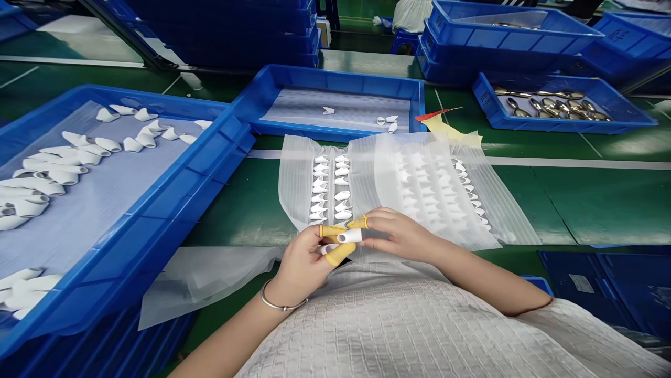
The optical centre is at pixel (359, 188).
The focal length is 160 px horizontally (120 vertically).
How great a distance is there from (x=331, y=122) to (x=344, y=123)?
0.04 m

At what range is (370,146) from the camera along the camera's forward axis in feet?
1.43

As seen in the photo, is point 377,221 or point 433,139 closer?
point 377,221

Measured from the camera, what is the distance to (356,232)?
233mm

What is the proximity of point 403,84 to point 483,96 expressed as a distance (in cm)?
33.8

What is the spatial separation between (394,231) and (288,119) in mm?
583

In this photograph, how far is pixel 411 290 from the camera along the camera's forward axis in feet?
0.69

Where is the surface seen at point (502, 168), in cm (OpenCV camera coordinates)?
(46.0, -8.6, 52.6)

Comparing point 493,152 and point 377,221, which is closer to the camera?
point 377,221

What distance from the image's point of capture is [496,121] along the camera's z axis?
59.7cm

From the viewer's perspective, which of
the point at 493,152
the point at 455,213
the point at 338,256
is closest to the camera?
the point at 338,256

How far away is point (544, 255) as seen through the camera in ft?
3.92

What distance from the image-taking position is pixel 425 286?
216 mm

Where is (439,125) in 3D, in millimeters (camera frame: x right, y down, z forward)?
(269, -280, 547)

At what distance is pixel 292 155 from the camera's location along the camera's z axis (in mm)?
414

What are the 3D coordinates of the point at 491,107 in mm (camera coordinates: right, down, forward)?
(506, -416, 628)

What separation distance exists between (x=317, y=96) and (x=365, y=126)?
0.28 m

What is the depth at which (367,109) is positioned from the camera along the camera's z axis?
60.9cm

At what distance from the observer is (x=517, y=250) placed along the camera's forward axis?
50.56 inches

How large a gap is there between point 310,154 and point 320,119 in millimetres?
230

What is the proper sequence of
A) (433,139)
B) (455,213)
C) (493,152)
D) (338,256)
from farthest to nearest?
(493,152), (433,139), (455,213), (338,256)

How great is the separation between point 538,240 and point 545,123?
61.5cm

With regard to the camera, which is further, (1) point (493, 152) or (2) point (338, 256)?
(1) point (493, 152)
